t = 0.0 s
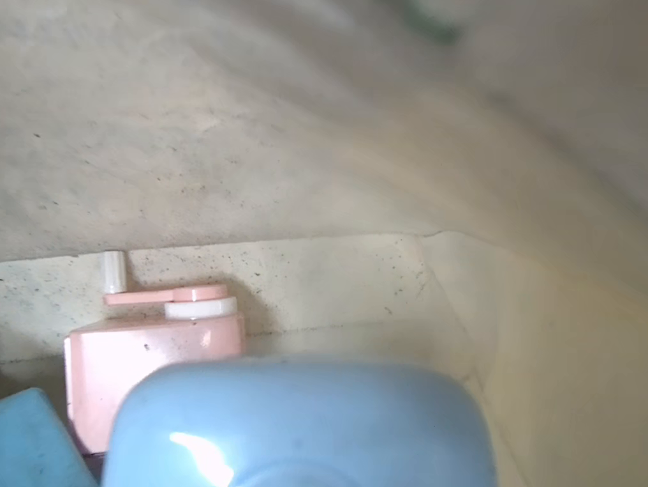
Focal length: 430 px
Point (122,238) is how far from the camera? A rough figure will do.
20 cm
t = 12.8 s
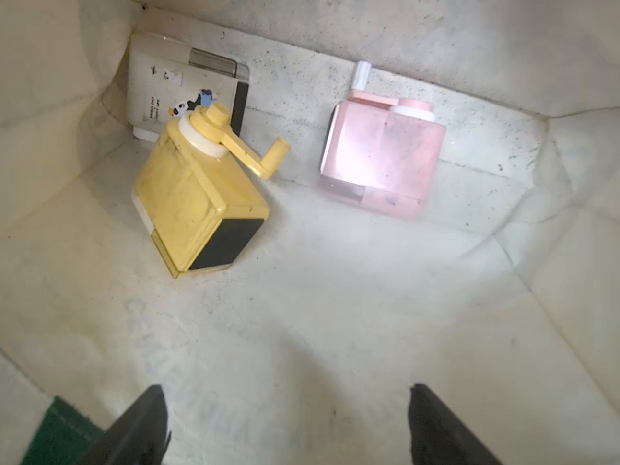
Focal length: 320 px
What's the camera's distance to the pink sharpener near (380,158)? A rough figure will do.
23 cm
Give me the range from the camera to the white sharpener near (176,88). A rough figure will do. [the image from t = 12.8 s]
22 cm
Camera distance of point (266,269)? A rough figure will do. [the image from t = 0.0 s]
22 cm
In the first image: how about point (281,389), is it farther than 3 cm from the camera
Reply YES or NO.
YES
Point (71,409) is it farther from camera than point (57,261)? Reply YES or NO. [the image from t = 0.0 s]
NO
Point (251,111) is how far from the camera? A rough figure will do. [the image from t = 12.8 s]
26 cm
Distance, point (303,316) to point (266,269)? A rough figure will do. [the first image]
3 cm
